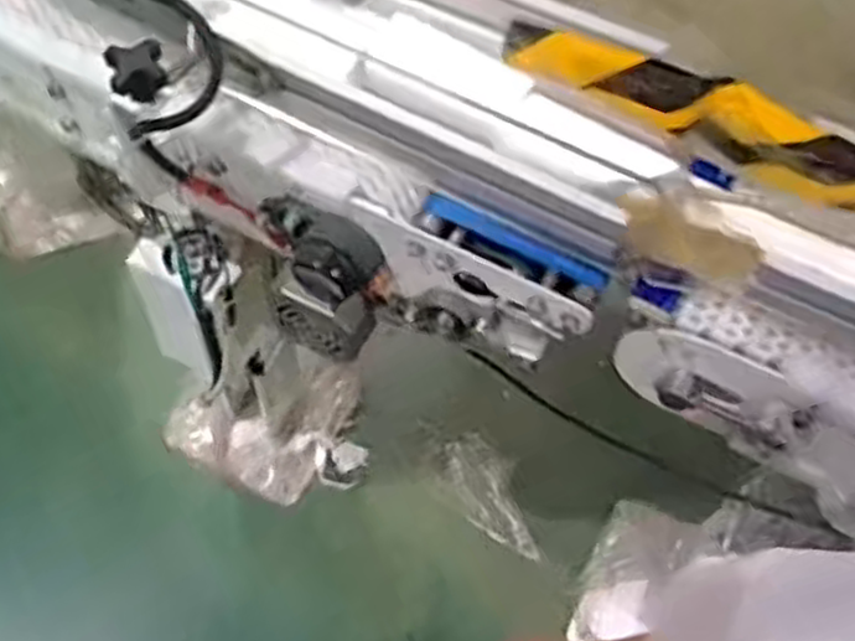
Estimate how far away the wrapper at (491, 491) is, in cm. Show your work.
Edges: (450, 438), (540, 561)
Physical size ≈ 24.1 cm
Size in the image = √((540 - 450)² + (561 - 438)²) = 152 px
Focal length ≈ 950 px
Depth = focal length · physical size / size in the image = 950 · 24.1 / 152 = 150.6 cm
